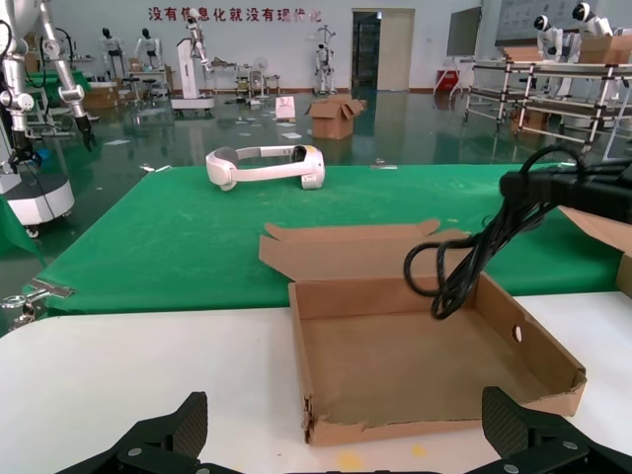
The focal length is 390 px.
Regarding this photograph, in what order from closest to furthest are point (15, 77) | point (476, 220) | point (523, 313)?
point (523, 313) → point (476, 220) → point (15, 77)

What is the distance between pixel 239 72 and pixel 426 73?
3.067m

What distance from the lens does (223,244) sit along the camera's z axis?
0.684 m

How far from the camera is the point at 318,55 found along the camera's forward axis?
20.395 feet

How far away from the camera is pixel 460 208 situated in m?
0.837

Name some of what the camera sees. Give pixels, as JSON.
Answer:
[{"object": "empty box", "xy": [316, 366]}, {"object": "cable", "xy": [464, 268]}]

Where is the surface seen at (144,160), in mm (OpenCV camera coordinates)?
(-1559, -690, 3566)

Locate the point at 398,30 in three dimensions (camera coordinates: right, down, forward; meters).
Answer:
(1.371, -3.300, 6.193)

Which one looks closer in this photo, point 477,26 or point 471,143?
point 471,143

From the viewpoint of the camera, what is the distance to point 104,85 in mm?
5253

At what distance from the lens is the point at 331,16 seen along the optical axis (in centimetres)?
599.5

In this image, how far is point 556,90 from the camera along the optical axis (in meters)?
4.261

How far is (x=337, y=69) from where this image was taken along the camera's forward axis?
634.5 cm

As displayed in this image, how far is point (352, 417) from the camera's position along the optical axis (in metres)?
0.351

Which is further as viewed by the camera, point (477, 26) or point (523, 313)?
point (477, 26)

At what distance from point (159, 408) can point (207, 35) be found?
6.530 meters

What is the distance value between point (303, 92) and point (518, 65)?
331.4 cm

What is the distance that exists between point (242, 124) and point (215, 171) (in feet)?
13.439
